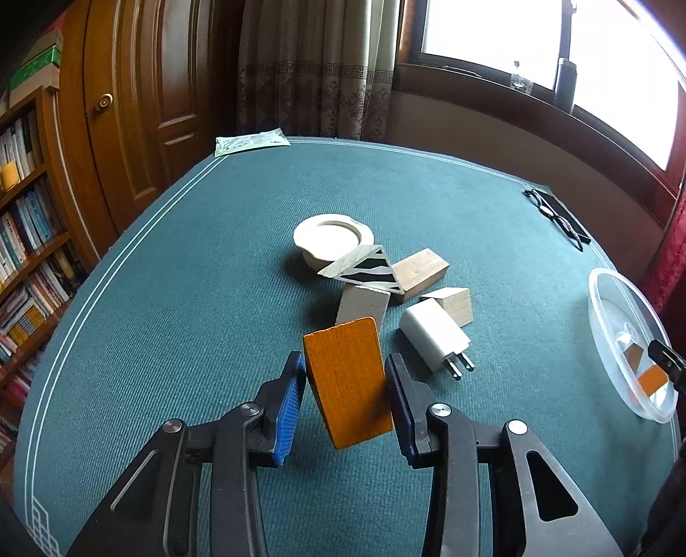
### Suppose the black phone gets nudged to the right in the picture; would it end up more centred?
no

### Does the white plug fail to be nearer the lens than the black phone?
no

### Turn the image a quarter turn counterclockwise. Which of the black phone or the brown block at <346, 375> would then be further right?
the brown block

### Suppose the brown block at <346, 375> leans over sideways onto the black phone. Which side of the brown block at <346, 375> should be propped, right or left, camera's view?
right

